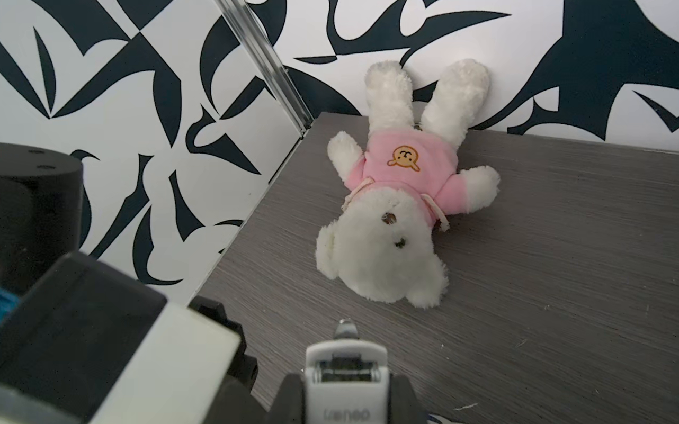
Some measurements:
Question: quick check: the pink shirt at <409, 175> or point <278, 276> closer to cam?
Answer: That would be the pink shirt at <409, 175>.

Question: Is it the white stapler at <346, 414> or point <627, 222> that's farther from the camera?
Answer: Point <627, 222> is the farther one.

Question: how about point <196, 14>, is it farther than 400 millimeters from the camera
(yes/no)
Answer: yes

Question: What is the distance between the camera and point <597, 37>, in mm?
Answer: The camera is 353 millimeters from point <597, 37>.

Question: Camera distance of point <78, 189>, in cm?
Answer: Estimated at 16.6 centimeters.

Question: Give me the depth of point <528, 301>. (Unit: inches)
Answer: Looks like 14.6 inches.

